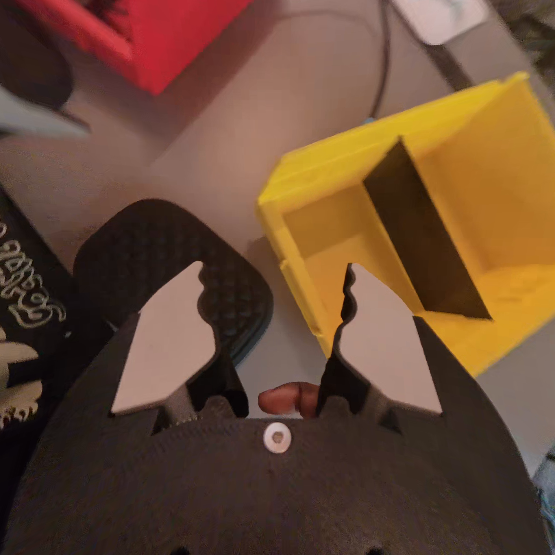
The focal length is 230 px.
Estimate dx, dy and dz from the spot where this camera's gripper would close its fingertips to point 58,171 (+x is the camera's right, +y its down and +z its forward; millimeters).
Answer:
(-217, -96, 86)

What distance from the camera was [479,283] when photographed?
306mm

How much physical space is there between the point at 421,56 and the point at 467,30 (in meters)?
0.117

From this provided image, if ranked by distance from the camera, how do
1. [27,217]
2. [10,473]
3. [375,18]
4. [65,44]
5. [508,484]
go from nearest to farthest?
[508,484] → [10,473] → [27,217] → [65,44] → [375,18]

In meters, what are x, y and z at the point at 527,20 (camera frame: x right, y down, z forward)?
(1.535, -1.582, 1.432)

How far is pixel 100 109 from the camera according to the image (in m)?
0.246

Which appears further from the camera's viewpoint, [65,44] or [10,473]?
[65,44]

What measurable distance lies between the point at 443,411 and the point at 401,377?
1.2 cm

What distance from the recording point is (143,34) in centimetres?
19.4

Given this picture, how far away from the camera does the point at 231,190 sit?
0.265m

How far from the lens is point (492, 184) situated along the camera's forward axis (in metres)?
0.285

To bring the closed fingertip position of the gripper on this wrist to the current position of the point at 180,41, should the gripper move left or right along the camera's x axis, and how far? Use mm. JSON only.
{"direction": "left", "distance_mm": 98}

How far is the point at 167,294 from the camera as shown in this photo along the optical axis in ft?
0.322

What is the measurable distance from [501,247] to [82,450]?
1.403 feet

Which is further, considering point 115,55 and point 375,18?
point 375,18

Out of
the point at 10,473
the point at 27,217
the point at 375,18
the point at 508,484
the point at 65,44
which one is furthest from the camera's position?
the point at 375,18

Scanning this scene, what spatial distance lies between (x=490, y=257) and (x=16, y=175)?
555mm

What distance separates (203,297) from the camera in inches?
3.83

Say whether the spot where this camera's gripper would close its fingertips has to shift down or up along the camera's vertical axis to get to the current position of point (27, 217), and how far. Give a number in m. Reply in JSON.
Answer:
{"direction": "up", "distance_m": 0.048}

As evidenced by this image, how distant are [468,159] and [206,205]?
332mm

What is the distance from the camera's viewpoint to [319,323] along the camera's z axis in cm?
21.3

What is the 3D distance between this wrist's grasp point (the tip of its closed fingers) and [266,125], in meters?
0.226

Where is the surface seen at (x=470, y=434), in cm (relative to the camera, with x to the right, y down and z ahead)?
(4.5, 3.7, 5.4)

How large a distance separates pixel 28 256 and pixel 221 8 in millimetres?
331

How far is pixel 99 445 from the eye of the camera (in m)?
0.052

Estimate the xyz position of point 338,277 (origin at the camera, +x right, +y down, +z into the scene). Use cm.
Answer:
(7.3, -0.1, 27.8)
